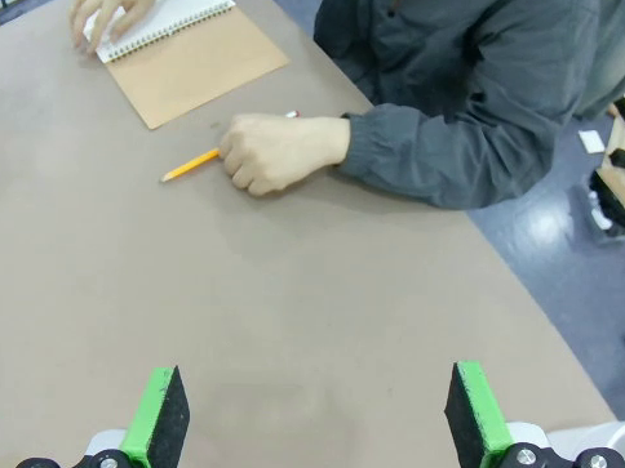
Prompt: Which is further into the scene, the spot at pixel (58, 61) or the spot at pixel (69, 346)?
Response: spot at pixel (58, 61)

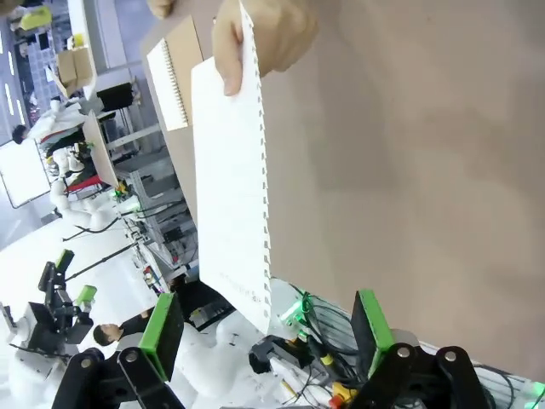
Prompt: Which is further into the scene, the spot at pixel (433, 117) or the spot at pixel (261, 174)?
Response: spot at pixel (433, 117)

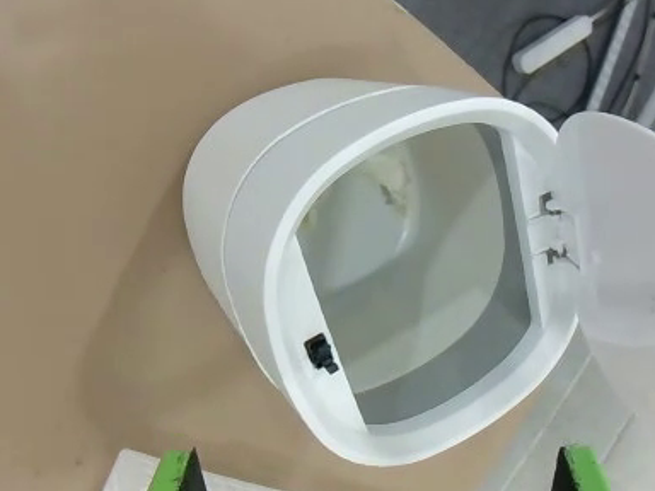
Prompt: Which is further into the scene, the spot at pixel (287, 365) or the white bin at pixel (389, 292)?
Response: white bin at pixel (389, 292)

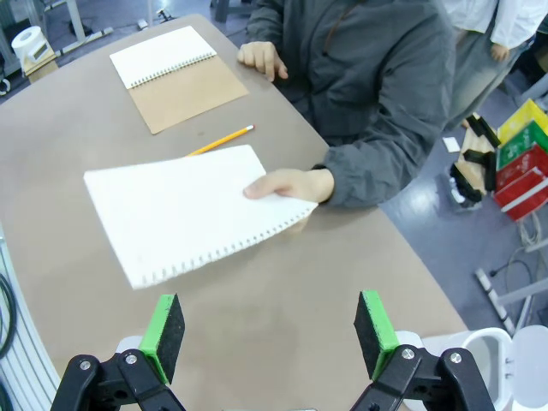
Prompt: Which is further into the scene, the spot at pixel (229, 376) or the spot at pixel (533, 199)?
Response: spot at pixel (533, 199)

